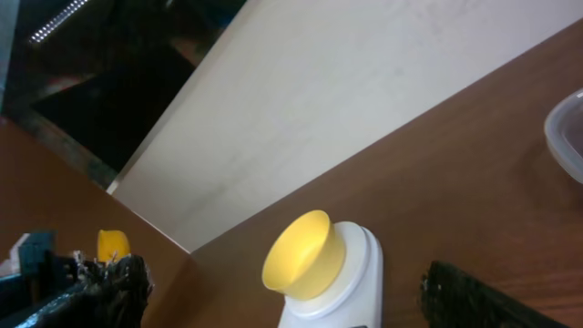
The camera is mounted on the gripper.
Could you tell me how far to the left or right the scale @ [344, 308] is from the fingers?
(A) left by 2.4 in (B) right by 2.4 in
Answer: B
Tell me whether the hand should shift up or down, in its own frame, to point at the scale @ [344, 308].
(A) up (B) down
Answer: B
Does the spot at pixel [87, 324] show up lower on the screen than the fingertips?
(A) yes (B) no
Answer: A
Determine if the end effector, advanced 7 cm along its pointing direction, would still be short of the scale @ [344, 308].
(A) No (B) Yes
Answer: B
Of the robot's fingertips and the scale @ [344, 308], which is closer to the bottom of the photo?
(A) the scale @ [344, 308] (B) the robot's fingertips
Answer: A
